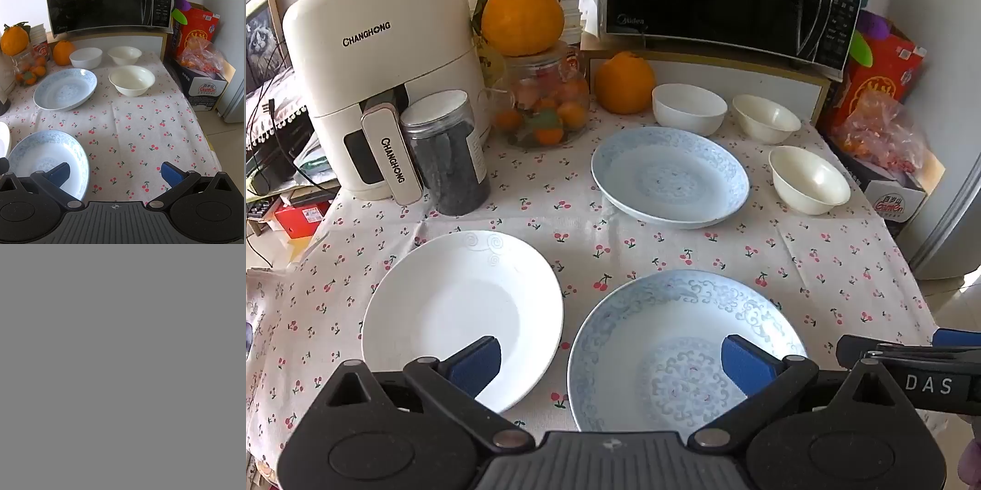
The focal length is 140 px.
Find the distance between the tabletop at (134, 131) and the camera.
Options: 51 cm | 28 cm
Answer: 28 cm
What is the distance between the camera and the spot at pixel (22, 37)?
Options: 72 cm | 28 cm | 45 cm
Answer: 28 cm
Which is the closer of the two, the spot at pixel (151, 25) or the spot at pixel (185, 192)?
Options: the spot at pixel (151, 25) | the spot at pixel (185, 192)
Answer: the spot at pixel (185, 192)
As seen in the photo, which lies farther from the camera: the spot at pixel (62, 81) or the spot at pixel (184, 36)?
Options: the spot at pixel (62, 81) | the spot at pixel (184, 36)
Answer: the spot at pixel (184, 36)
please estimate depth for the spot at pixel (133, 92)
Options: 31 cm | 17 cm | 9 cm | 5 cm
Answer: 31 cm
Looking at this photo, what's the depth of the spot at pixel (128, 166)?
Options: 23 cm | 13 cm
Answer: 23 cm
